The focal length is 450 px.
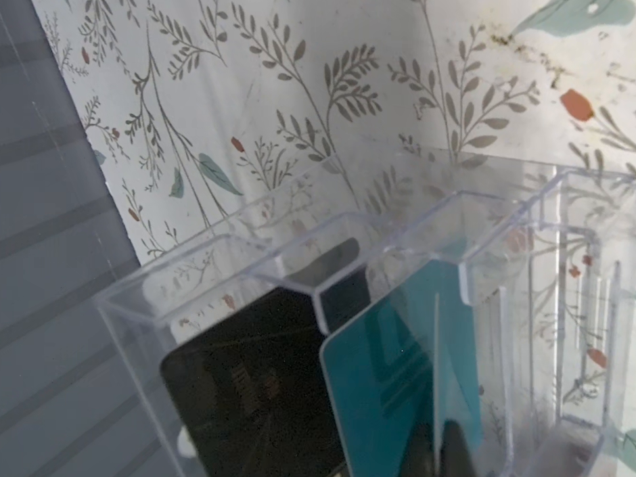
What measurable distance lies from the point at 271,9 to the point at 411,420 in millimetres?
145

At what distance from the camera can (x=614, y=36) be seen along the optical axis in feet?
0.319

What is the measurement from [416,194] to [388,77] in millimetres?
42

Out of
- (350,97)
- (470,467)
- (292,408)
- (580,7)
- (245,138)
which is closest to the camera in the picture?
(470,467)

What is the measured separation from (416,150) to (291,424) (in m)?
0.090

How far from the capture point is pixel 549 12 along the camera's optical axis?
106mm

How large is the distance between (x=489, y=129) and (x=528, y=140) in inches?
0.52

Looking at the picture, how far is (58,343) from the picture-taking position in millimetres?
427

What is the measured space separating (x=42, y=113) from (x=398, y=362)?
0.349 meters

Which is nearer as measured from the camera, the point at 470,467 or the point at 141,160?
the point at 470,467

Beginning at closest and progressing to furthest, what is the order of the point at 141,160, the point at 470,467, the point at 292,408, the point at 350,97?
the point at 470,467, the point at 292,408, the point at 350,97, the point at 141,160

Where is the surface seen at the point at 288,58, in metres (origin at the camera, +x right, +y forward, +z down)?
(-0.010, 0.183, -0.067)

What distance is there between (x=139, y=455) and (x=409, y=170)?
0.438m

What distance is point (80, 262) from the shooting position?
0.421 meters

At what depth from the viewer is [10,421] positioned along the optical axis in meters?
0.418

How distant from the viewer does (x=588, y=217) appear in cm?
12.3

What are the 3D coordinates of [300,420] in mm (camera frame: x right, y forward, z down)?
(-3, 136, 46)

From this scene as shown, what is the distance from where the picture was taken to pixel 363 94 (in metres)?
0.165

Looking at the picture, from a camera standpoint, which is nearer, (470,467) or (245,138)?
(470,467)

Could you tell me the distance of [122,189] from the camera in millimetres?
353

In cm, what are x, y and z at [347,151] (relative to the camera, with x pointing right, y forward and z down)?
(1.3, 18.5, -3.3)

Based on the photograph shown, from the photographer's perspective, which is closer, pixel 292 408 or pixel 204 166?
pixel 292 408

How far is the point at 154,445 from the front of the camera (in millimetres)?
514
